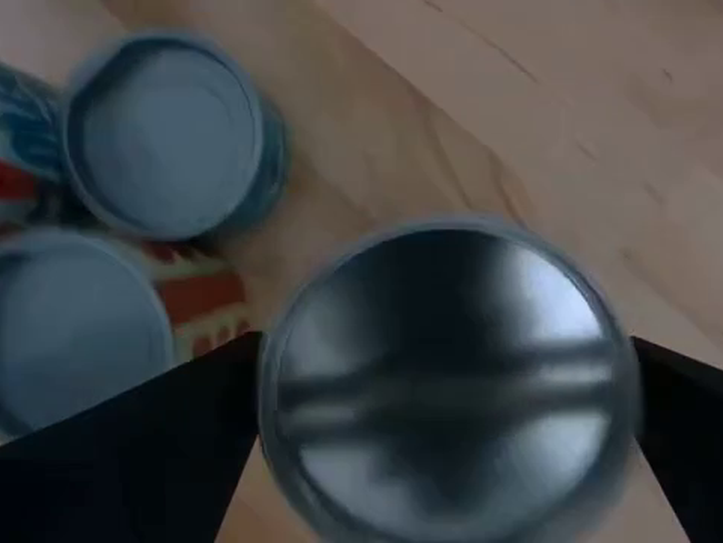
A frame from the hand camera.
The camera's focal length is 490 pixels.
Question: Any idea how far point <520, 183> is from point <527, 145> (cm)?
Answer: 1.4cm

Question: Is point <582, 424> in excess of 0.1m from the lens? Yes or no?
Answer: no

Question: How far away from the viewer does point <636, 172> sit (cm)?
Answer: 16.7cm

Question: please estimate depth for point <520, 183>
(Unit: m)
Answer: 0.173m

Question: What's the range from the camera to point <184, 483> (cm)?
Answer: 7.3cm

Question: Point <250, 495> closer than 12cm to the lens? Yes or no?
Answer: no

